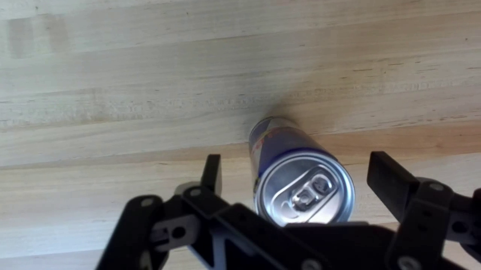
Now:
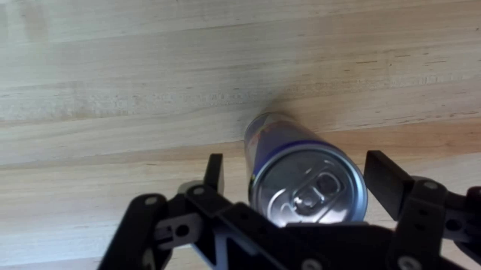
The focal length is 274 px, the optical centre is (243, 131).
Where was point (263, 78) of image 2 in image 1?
[267, 85]
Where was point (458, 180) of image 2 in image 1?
[448, 179]
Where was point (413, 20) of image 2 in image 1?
[406, 31]
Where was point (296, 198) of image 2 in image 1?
[294, 197]
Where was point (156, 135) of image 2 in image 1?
[168, 137]
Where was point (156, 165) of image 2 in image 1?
[168, 164]
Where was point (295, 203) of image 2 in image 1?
[293, 201]
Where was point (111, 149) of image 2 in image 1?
[127, 149]
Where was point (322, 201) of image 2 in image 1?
[316, 199]
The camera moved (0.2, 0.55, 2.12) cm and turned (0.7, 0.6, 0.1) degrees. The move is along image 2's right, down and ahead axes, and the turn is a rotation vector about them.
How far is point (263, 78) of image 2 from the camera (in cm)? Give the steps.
Match in image 1: (267, 85)
Lens distortion: small
Without the rotation = (267, 85) rotated by (-0.7, -0.6, -0.1) degrees = (264, 88)
Parallax in y = 88 - 78 = 10 px
Pixels from centre = 88 - 131 = -43 px
Depth = (focal length * move down - pixels from centre * move ahead) / parallax = (274 * 0.55 - (-43) * 2.12) / 10 = (150.7 - (-91.16)) / 10 = 241.86 / 10 = 24.2 cm
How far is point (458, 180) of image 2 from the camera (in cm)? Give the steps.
Match in image 1: (448, 179)
Lens distortion: small
Without the rotation = (448, 179) rotated by (-0.7, -0.6, -0.1) degrees = (444, 182)
Parallax in x = 444 - 458 = -14 px
Pixels from centre = 444 - 243 = 201 px
Depth = (focal length * move right - pixels from centre * move ahead) / parallax = (274 * 0.2 - 201 * 2.12) / (-14) = (54.8 - 426.12) / (-14) = -371.32 / (-14) = 26.5 cm
